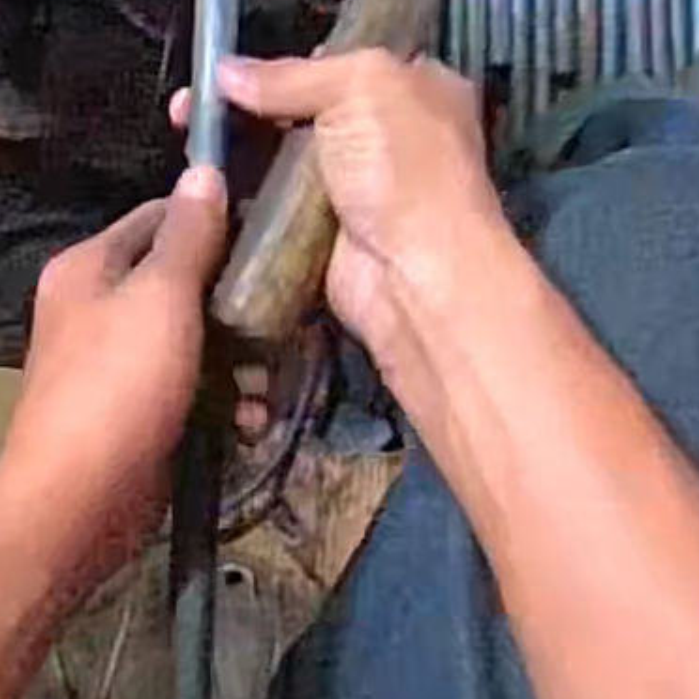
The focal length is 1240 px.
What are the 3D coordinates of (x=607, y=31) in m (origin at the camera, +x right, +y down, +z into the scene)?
(0.168, -0.209, 0.824)

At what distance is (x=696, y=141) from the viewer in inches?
32.14

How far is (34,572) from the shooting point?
0.342 m

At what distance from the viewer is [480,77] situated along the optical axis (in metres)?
0.835

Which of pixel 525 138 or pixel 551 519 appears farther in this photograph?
pixel 525 138

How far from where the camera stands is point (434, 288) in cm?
37.3

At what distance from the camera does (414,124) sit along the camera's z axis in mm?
379

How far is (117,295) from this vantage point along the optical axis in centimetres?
37.8

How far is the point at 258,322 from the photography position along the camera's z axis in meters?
0.386

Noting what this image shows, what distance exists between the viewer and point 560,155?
0.832m

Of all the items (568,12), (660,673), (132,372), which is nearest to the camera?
(660,673)

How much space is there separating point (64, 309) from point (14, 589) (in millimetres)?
88

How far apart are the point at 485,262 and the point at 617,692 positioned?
0.121 metres

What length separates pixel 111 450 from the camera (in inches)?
14.02

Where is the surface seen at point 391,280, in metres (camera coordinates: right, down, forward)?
(0.012, -0.021, 0.380)

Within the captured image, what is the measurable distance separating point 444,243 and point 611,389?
0.206ft

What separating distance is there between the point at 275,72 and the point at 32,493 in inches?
6.23

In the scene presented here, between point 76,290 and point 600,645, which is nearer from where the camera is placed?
point 600,645

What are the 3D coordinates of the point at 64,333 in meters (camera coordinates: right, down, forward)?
(-0.087, -0.005, 0.373)

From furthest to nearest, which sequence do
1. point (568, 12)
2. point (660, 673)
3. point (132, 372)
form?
1. point (568, 12)
2. point (132, 372)
3. point (660, 673)

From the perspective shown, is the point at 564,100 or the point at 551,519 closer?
the point at 551,519

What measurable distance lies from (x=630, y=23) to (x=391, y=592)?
50.3 centimetres

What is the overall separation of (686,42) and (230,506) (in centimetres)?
42.5
